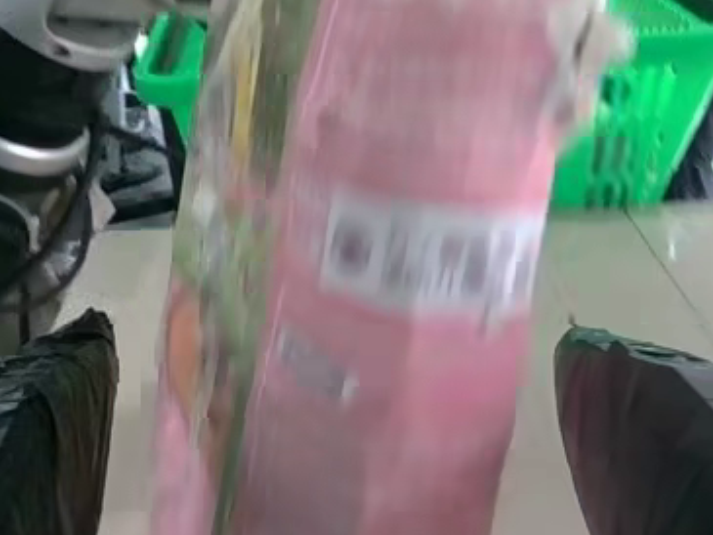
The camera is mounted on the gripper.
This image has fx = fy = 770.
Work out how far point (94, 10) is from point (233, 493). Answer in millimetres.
about 208 millimetres
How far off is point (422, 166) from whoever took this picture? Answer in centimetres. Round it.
about 7 centimetres
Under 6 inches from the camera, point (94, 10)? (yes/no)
no
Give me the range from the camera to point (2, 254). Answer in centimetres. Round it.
about 30 centimetres
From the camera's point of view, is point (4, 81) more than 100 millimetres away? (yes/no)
yes
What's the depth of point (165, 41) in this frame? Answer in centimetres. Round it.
about 56 centimetres
